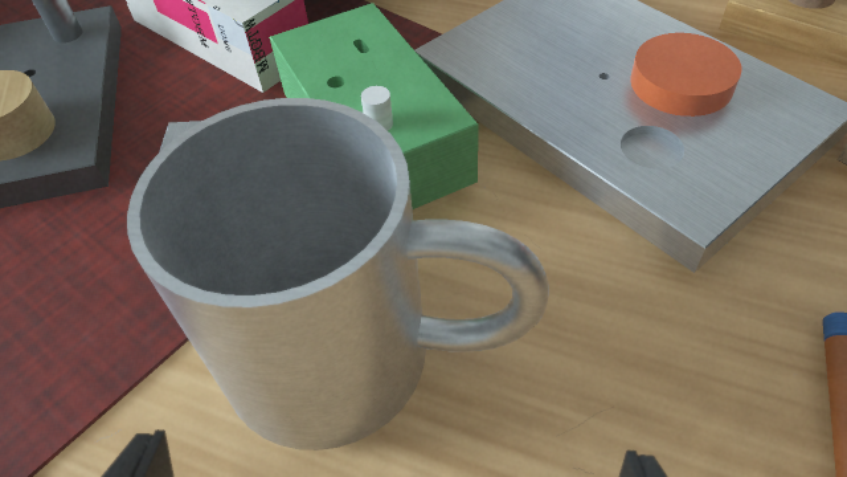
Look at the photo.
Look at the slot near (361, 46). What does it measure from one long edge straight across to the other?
0.4 cm
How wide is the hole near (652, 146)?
2.4 cm
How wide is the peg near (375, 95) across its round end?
1.0 cm
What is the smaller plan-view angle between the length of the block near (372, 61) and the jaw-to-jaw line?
61 deg
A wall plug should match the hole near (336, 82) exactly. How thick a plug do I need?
0.7 cm
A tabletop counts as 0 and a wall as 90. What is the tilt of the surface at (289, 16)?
90 deg
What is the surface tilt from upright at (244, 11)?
89 deg
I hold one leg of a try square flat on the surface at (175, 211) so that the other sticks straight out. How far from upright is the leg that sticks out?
90 deg
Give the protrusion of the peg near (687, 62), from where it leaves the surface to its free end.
1.0 cm
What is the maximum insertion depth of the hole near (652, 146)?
0.4 cm
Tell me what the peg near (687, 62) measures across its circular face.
4.1 cm
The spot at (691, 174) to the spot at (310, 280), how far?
14.5 cm
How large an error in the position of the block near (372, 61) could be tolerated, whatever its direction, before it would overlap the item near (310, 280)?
1.9 cm
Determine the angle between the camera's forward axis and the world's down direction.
39 deg
